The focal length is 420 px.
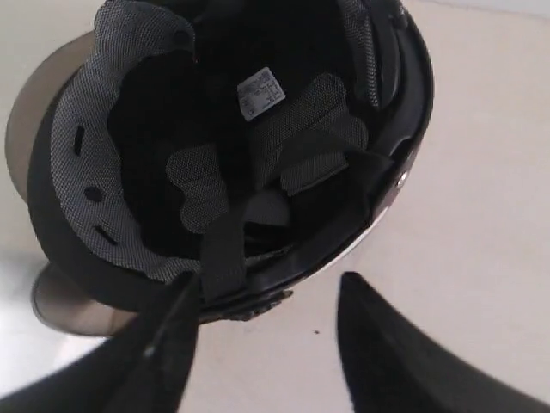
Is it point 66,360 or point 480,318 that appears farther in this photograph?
point 480,318

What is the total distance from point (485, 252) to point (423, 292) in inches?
2.33

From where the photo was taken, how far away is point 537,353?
305 mm

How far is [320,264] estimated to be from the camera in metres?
0.177

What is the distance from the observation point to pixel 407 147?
0.606 feet

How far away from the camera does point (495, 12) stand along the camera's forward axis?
1.382 feet

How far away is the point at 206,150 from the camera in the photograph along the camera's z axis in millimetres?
353

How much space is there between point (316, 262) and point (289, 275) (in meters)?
0.013

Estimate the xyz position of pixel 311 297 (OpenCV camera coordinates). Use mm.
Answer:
(30, 88, 342)

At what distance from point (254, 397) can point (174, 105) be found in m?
0.237

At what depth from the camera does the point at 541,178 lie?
0.353 meters

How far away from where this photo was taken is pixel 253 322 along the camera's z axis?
34.1 cm

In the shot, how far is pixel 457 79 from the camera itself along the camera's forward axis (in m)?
0.399

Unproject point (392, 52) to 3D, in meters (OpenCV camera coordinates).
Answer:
(0.056, -0.064, 0.200)

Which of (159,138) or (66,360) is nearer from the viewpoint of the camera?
(66,360)

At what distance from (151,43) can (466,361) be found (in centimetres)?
31.2

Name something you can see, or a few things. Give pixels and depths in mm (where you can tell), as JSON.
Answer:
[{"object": "smoky visor", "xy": [26, 129]}, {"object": "helmet", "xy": [232, 145], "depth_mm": 349}]
